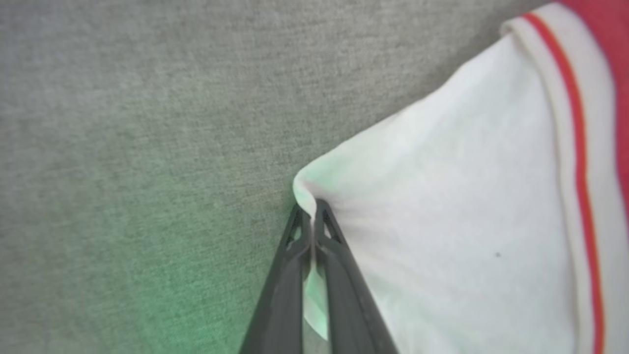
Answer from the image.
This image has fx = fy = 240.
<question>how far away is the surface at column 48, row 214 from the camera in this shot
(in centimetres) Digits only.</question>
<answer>7.5</answer>
